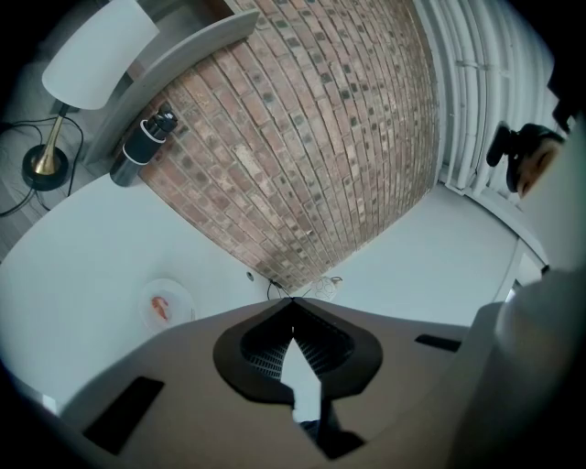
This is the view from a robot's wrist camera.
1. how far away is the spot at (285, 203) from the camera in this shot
605 millimetres.
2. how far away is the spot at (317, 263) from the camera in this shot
984 millimetres.
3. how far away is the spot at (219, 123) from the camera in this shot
341 millimetres.
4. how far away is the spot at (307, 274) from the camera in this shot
1033 millimetres.
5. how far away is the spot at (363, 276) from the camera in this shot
991 millimetres.
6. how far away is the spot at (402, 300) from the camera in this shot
778 millimetres.
